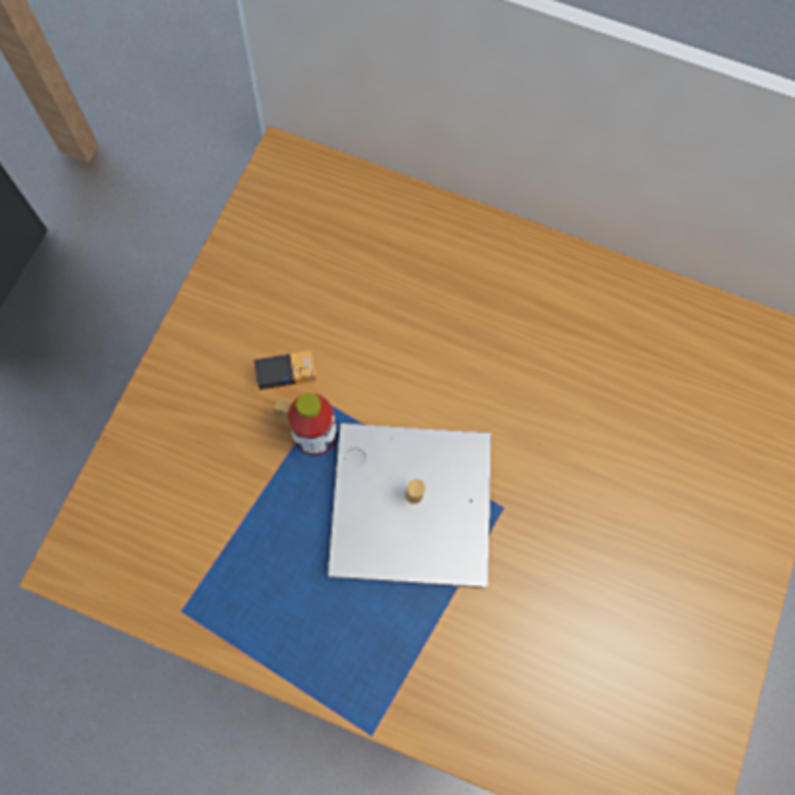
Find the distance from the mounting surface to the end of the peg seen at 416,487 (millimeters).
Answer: 48 millimetres
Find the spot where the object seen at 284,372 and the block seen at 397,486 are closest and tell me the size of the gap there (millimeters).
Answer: 84 millimetres
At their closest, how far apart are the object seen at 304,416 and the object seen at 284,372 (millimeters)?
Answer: 53 millimetres
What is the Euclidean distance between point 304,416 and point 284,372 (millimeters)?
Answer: 149 millimetres
